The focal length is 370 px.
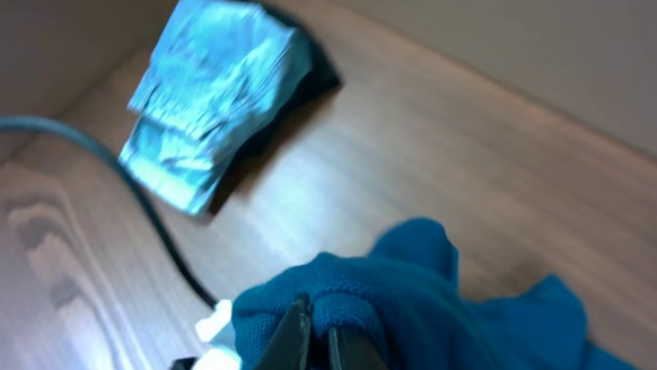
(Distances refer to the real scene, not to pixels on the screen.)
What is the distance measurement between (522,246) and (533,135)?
0.497ft

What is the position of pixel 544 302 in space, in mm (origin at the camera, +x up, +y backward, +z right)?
(-122, -379, 223)

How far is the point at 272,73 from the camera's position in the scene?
1.628 ft

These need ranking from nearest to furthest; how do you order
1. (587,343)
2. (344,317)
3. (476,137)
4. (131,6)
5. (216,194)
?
(344,317) < (587,343) < (476,137) < (216,194) < (131,6)

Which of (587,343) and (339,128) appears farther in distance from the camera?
(339,128)

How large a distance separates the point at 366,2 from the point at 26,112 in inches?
24.26

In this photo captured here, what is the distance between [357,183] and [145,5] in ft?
1.801

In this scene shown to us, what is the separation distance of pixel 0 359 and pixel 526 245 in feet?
2.281

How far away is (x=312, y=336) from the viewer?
0.241 ft

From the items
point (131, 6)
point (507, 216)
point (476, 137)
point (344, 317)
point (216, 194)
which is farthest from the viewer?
point (131, 6)

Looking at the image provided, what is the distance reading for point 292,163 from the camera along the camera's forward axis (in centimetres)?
53.3

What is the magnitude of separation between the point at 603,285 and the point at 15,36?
87.3 centimetres

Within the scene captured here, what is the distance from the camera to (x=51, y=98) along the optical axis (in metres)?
0.647

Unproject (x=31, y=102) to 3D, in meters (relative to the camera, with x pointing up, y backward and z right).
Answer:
(0.145, -0.625, -0.518)

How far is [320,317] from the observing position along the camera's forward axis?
0.256 feet

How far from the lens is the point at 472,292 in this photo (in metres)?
0.414

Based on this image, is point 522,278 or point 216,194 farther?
point 216,194

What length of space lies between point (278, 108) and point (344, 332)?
1.606 feet

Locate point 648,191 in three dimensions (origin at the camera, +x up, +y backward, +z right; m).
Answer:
(-0.007, -0.421, 0.369)

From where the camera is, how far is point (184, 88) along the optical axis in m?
0.526

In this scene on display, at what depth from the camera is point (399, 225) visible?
1.517 ft

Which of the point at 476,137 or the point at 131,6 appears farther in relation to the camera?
the point at 131,6

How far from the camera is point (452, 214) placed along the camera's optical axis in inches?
17.92
